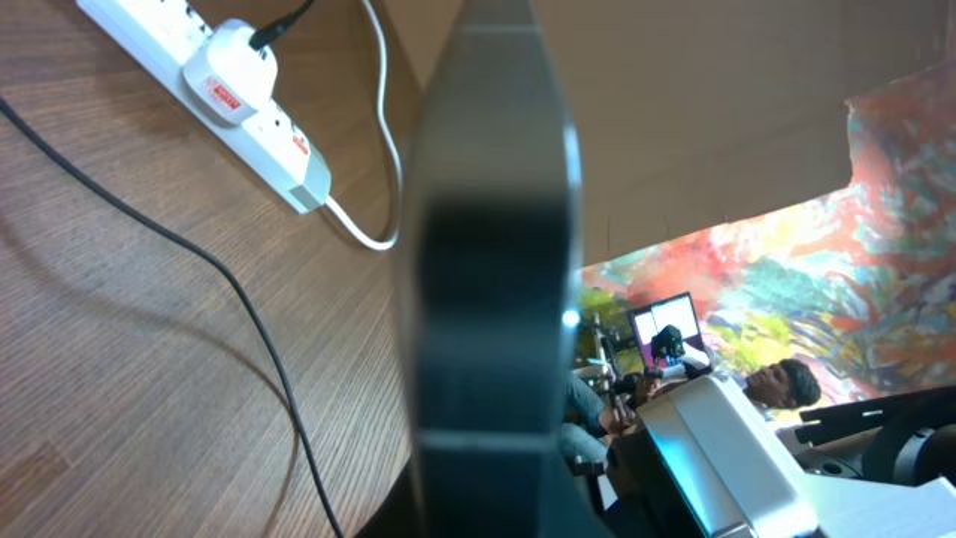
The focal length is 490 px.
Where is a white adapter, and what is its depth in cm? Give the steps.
Location: (230, 72)
Endpoints: (208, 103), (255, 51)
Span in pixels = sqrt((255 - 208)^2 + (103 - 51)^2) = 70 px
True span: about 4.8 cm
Depth = focal length * true span / span in pixels = 490 * 4.8 / 70 = 33.6 cm
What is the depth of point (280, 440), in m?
0.328
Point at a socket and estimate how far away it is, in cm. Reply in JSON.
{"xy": [157, 29], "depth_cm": 30.2}
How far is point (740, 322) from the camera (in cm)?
233.6
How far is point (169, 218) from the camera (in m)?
0.300
